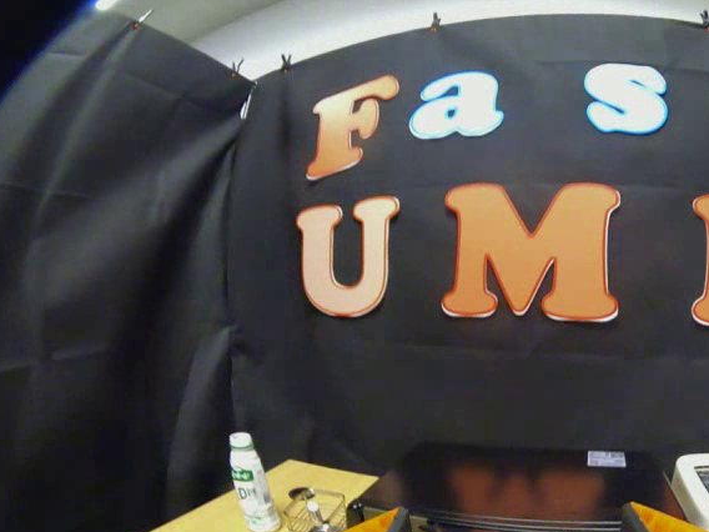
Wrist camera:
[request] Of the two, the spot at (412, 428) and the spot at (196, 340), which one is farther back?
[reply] The spot at (196, 340)
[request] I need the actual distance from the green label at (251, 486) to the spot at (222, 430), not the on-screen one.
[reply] 0.554m
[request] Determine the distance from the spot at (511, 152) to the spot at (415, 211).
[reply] 0.240m
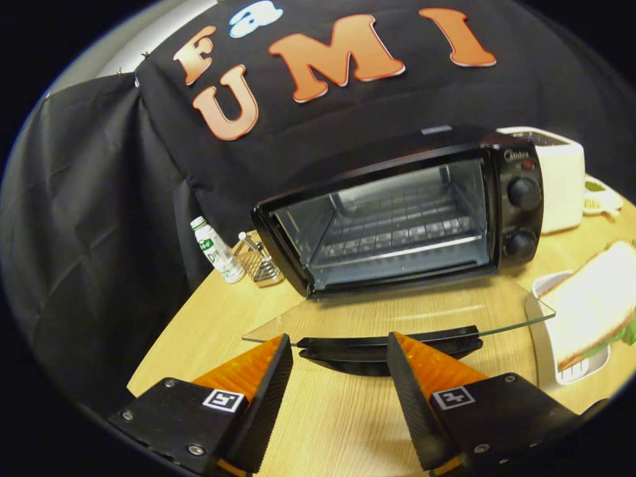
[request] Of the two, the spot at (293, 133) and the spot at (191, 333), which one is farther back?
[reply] The spot at (293, 133)
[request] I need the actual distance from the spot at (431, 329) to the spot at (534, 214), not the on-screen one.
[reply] 0.188m
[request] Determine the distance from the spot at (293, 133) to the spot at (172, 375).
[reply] 0.783m
